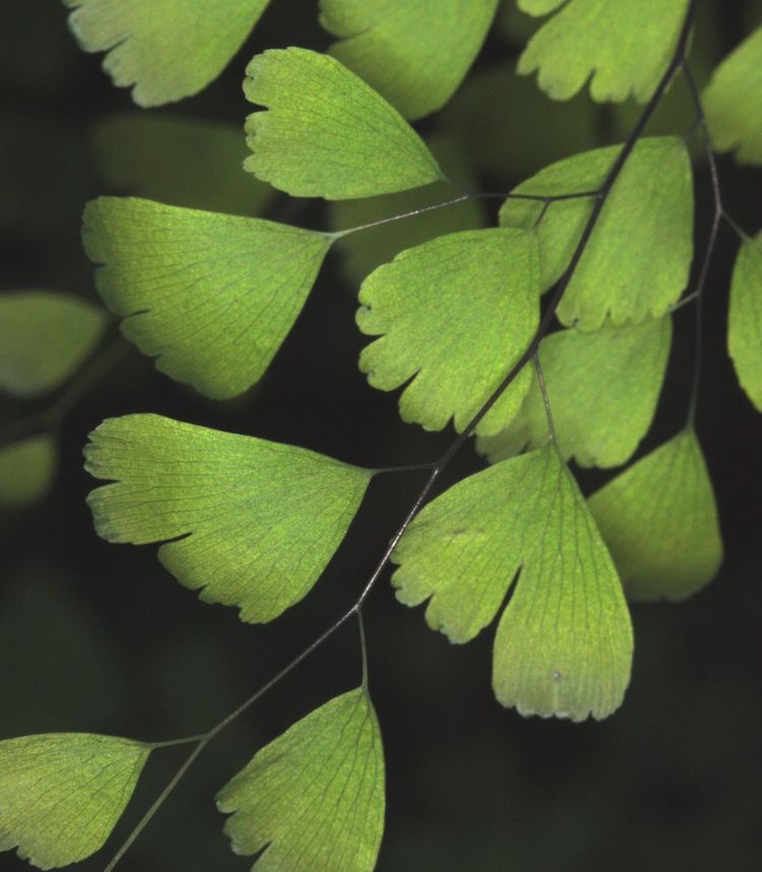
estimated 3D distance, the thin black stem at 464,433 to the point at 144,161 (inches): 1.3
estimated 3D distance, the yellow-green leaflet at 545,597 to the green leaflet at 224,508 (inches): 0.7
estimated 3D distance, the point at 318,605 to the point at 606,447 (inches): 1.1
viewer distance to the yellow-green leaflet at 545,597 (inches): 3.2
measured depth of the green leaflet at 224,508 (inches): 3.1
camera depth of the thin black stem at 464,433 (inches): 3.1
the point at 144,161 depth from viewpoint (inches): 4.0
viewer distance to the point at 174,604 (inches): 4.1
